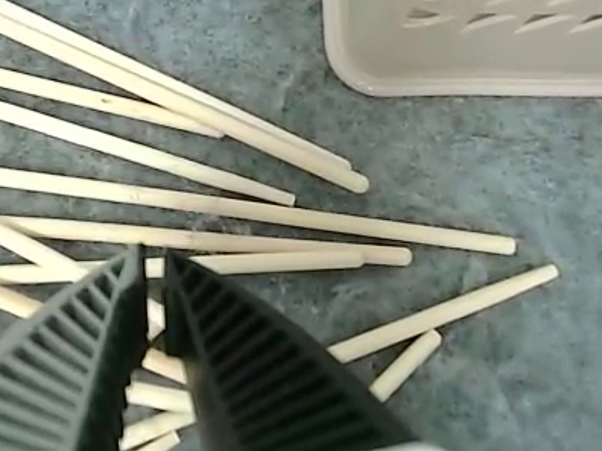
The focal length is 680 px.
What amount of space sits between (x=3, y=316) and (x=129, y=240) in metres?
0.043

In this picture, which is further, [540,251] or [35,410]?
[540,251]

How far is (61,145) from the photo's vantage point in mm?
208

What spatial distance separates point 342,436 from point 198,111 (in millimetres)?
144

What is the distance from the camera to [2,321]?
0.640 ft

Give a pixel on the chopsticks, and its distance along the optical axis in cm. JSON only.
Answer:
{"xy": [199, 205], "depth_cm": 20.9}

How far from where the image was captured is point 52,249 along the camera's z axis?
0.200 metres

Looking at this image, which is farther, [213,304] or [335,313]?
[335,313]

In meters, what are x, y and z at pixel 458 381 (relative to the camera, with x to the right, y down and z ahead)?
(0.046, 0.046, 0.215)

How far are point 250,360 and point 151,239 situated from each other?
4.23 inches

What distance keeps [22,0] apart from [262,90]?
0.085 metres

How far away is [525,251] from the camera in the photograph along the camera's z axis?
0.743 feet

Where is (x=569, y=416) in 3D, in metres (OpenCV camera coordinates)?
(0.079, 0.057, 0.220)

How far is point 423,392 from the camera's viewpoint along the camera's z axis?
0.697ft

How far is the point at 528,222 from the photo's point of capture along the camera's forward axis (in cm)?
22.8

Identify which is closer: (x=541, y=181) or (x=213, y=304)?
(x=213, y=304)

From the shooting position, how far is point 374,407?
0.094 meters

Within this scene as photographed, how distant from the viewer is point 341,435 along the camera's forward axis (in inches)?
3.54
